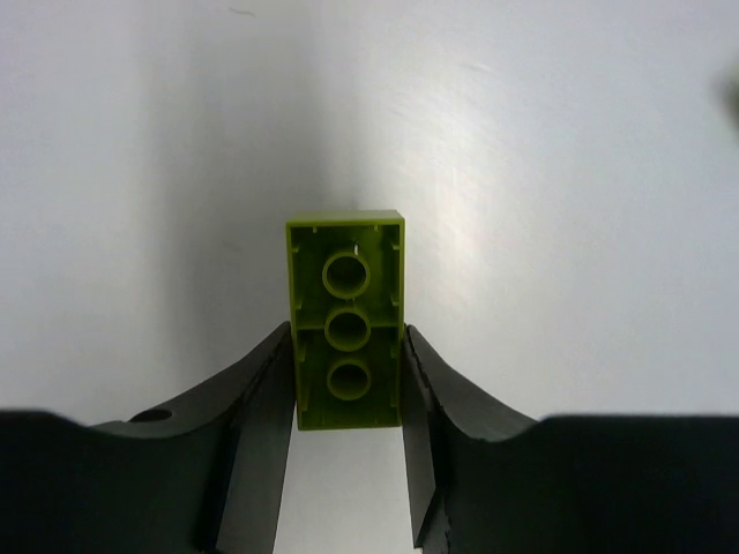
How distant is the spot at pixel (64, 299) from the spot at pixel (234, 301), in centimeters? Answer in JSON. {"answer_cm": 7.2}
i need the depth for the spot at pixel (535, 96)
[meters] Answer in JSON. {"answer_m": 0.171}
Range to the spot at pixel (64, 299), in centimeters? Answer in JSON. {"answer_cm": 18.8}
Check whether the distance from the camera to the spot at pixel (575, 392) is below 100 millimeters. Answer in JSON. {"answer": false}
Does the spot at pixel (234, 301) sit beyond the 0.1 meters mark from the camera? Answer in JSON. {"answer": true}
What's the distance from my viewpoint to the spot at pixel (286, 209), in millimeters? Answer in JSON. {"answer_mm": 180}
